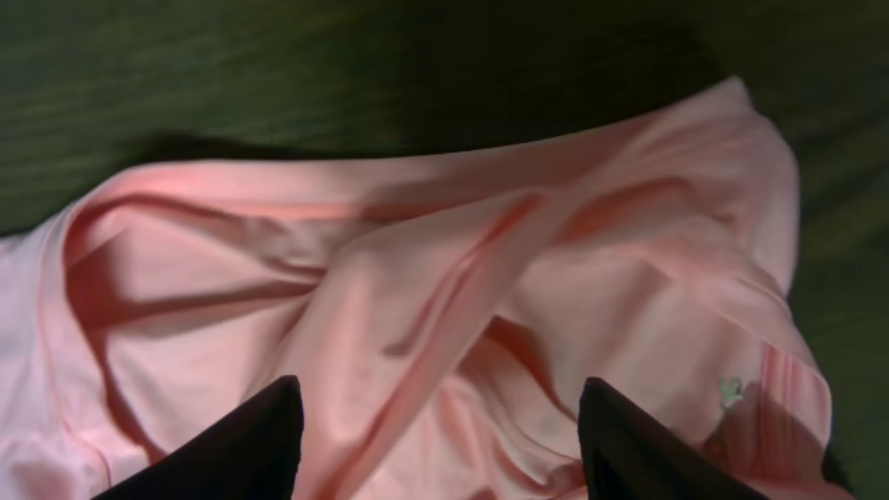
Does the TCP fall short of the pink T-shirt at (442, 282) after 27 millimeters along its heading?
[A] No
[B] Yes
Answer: [B]
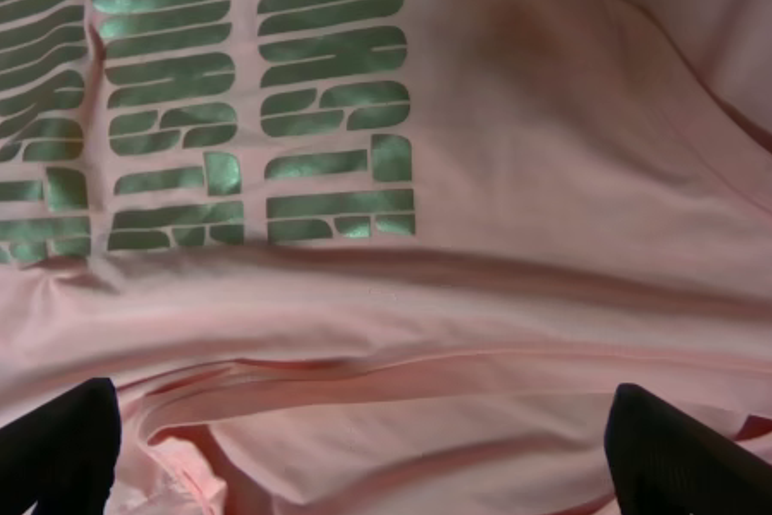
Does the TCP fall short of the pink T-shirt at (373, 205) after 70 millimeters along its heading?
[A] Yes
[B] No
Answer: [A]
